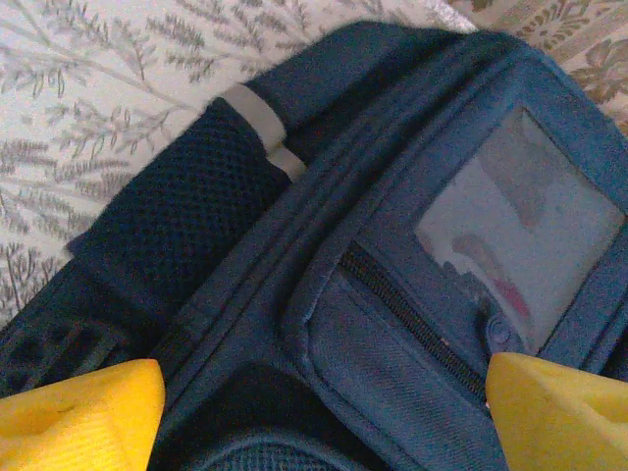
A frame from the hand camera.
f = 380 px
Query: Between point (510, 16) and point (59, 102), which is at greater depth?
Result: point (510, 16)
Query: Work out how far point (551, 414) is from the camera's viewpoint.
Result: around 6.8 cm
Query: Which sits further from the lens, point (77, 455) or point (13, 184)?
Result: point (13, 184)
